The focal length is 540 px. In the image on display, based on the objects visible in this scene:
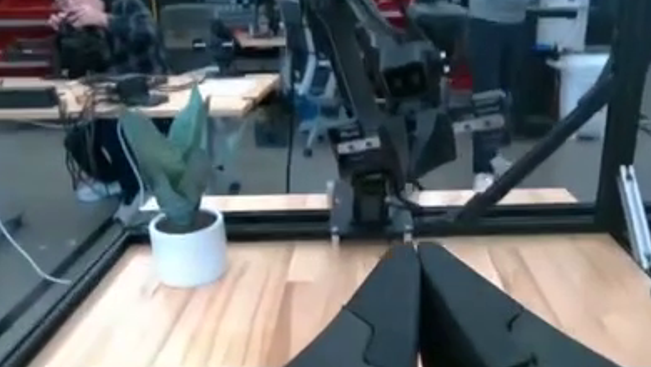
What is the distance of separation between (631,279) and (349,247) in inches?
15.03

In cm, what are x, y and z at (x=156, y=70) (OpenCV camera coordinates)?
(-78.7, -52.9, 259.2)

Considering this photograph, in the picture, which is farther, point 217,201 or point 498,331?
point 217,201

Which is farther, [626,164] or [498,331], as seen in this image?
[626,164]

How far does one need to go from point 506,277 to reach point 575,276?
0.297 feet

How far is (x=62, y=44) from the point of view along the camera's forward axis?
8.774ft

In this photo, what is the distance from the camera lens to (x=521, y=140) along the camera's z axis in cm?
402.6

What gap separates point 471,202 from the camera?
0.791 metres

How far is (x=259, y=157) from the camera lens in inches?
142.58

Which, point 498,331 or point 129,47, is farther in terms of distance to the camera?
point 129,47

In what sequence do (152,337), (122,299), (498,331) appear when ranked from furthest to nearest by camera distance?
(122,299), (152,337), (498,331)

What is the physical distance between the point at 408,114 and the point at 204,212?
349 millimetres

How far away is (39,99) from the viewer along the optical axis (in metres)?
2.154

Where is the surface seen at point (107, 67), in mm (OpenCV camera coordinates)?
(-1030, -553, 2648)

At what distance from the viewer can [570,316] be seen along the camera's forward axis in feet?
1.977

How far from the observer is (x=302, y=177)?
3.359 m

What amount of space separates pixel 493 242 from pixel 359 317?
2.481 feet

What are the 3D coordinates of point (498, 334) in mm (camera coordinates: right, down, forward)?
(21, 19, 65)

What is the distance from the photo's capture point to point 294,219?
0.869 m

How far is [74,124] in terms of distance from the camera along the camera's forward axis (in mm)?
2121

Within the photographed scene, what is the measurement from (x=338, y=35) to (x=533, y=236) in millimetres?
415

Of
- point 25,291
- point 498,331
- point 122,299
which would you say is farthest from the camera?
point 25,291

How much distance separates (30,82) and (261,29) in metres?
2.481
